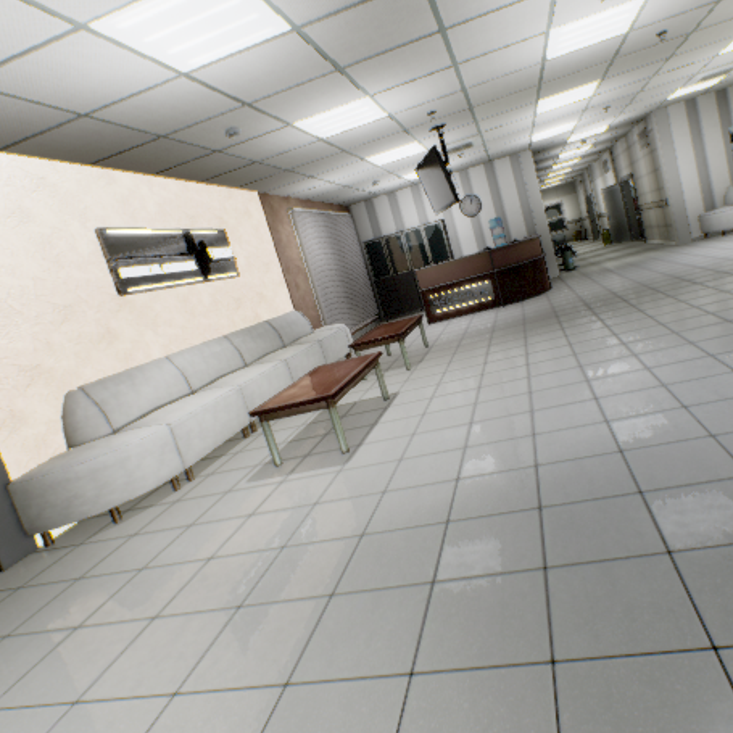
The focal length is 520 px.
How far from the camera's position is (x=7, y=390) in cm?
454

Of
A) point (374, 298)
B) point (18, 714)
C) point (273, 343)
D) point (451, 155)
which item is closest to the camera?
point (18, 714)

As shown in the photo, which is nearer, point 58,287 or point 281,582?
point 281,582

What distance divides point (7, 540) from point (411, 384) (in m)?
3.90

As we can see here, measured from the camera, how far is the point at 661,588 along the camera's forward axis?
1.85 meters

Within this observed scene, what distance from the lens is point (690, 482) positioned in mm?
2418

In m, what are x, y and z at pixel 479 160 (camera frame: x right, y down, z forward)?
(2.77, -5.02, 12.01)

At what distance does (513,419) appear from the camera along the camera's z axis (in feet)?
13.1

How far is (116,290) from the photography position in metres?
5.82

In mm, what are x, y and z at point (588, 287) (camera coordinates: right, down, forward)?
(4324, -1543, 9510)

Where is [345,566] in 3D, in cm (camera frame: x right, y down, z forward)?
(-9, 101, 273)

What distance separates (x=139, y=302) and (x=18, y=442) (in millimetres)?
2074

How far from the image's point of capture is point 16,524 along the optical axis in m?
4.38

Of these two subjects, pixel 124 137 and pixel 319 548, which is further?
pixel 124 137

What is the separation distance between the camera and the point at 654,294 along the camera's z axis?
23.2 feet

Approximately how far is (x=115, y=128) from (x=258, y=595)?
436 centimetres

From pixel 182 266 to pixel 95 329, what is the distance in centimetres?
165

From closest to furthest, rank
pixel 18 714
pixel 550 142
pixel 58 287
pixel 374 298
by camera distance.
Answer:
pixel 18 714, pixel 58 287, pixel 550 142, pixel 374 298

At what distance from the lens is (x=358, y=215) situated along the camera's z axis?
46.1ft

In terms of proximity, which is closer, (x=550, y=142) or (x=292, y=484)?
(x=292, y=484)

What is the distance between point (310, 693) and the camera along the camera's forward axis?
6.48ft

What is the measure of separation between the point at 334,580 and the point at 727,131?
13757 millimetres

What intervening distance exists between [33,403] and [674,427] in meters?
4.99
